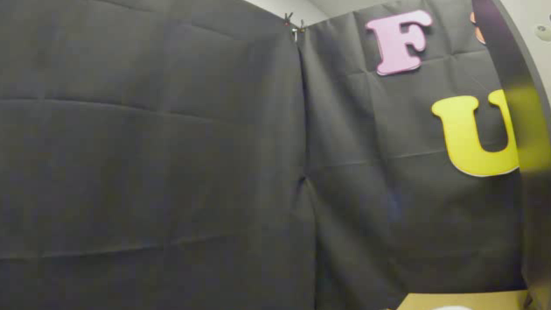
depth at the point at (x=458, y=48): 111.5 centimeters
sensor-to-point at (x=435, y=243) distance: 103.9 centimeters
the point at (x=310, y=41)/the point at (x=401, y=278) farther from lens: The point at (x=310, y=41)
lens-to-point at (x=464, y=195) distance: 98.4 centimeters
